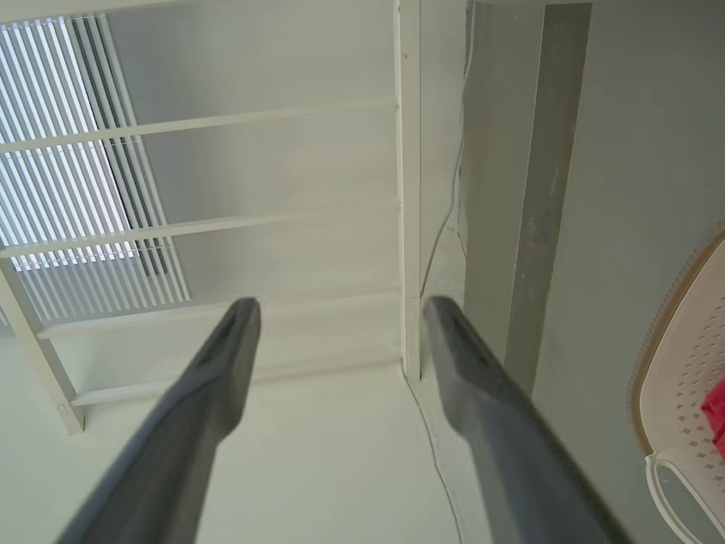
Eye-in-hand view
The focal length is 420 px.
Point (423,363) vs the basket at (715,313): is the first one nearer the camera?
No.
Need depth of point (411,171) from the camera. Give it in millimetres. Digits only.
828
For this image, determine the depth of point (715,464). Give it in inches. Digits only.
16.6
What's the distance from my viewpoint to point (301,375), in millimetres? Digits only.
1048
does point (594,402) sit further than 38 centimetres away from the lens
Yes.
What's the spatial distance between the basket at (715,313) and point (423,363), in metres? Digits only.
0.724
